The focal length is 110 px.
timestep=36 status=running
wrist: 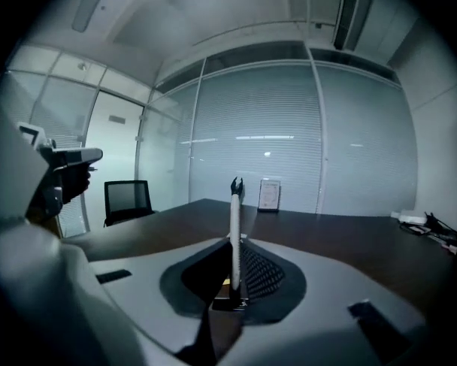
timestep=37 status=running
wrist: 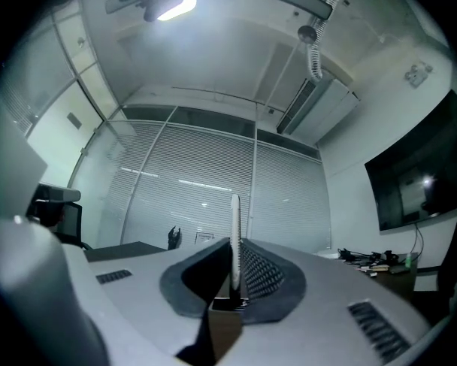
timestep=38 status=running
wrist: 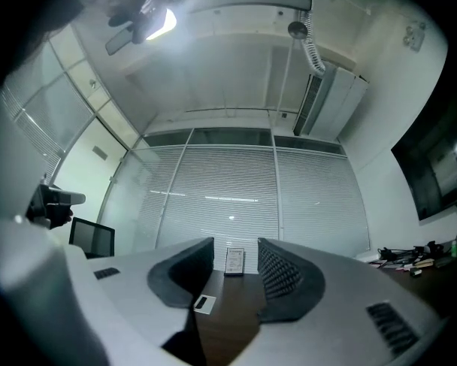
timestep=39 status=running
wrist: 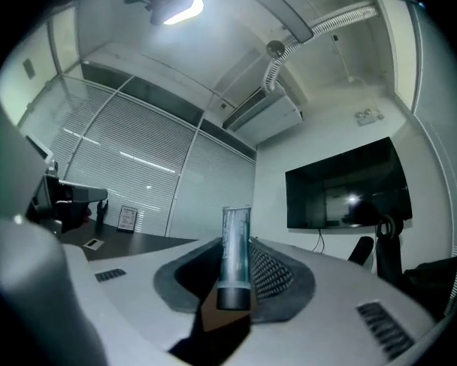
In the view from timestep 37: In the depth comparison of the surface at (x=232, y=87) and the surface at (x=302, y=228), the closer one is the surface at (x=302, y=228).
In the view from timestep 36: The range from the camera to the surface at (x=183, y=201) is 50.6 inches.
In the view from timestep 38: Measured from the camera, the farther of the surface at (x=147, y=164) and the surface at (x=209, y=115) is the surface at (x=209, y=115).
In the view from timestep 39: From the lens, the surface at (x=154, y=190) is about 44.3 inches away.
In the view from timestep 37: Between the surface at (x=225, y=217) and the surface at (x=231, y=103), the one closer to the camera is the surface at (x=225, y=217).
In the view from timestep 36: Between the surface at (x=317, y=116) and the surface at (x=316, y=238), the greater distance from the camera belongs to the surface at (x=317, y=116).
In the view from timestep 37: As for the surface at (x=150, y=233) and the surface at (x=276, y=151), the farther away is the surface at (x=276, y=151).
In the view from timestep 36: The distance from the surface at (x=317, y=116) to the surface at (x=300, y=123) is 6.7 inches.
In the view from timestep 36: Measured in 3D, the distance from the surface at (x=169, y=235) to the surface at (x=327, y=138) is 47.8 inches.
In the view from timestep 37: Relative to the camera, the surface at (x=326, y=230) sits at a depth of 46.8 inches.
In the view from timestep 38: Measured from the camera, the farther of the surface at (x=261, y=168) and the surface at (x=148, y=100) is the surface at (x=148, y=100).
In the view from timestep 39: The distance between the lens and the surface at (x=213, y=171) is 63.4 inches.
